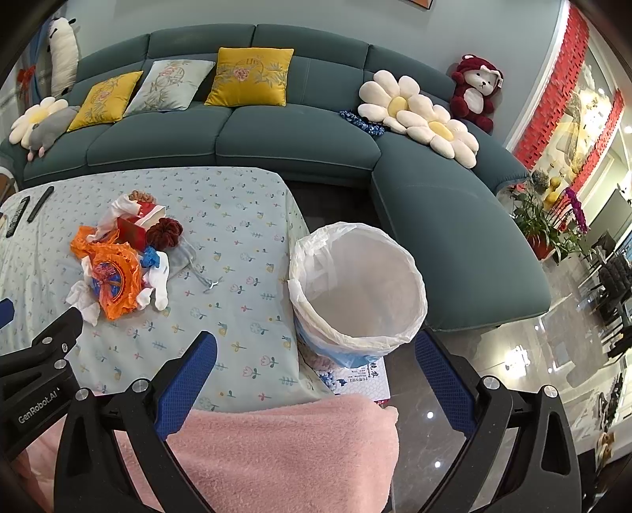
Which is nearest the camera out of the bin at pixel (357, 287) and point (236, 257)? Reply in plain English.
Looking at the bin at pixel (357, 287) and point (236, 257), the camera sits closer to point (236, 257).
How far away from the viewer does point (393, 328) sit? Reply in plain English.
The distance between the lens and point (393, 328) is 0.485 metres.
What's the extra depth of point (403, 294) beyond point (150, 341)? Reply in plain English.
Relative to the camera, point (403, 294) is deeper than point (150, 341) by 0.194 metres.
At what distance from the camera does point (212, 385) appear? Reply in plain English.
In this image, the depth of point (212, 385) is roughly 0.287 metres.
